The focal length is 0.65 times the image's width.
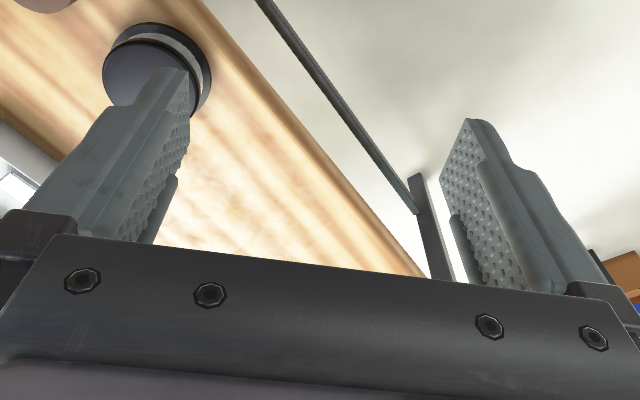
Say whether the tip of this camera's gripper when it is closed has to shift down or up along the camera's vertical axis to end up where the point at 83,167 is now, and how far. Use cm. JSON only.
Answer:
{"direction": "down", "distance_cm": 1.8}

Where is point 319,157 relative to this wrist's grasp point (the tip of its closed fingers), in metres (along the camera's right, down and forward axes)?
(-0.002, -0.031, 0.410)

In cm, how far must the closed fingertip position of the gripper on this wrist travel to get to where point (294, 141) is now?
38.7

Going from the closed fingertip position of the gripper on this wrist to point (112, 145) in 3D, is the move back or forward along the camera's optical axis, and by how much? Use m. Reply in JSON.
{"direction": "back", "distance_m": 0.052}

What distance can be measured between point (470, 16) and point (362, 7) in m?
0.322

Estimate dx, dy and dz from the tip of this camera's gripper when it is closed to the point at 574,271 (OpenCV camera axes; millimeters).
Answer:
(55, 41, -58)

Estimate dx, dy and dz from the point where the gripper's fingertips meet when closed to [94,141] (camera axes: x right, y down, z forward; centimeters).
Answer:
(-5.5, 1.1, -5.2)

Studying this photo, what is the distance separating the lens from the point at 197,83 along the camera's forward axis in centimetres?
44.3

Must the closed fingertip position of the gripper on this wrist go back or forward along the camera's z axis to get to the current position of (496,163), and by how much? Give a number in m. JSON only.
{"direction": "back", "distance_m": 0.025}

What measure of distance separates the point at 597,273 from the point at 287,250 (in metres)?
0.582

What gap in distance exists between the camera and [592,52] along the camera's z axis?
51.50 inches

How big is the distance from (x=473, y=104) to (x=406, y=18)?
0.383 m

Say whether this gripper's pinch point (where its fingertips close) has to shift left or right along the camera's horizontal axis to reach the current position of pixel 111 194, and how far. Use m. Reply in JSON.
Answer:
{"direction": "left", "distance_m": 0.045}

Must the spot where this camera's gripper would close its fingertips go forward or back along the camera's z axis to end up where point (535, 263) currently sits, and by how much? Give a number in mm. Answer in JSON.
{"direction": "back", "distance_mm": 56}

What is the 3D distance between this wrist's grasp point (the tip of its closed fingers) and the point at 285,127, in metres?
0.379

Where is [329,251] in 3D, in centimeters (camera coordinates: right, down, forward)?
(1.5, 8.1, 66.2)

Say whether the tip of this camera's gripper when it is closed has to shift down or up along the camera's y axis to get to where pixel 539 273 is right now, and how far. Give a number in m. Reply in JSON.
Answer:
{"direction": "down", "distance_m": 0.042}

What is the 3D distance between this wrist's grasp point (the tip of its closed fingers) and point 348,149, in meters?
1.406

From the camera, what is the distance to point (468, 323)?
6.6cm

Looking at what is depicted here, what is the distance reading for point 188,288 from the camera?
2.42 inches
